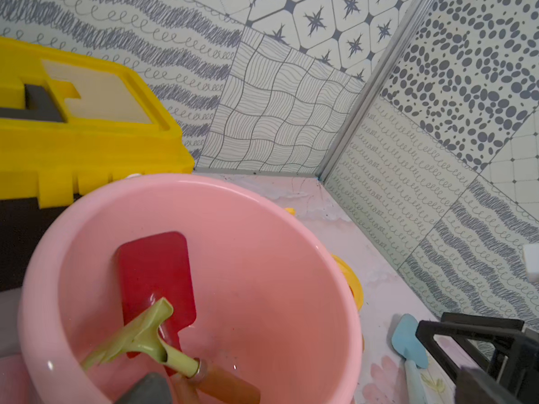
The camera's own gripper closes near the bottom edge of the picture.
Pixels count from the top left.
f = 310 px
lens-to-pink bucket near [277, 327] distance (centimeters)	32.1
the pink bucket near [277, 327] offset from gripper (L/R) (centimeters)	left: 3.7
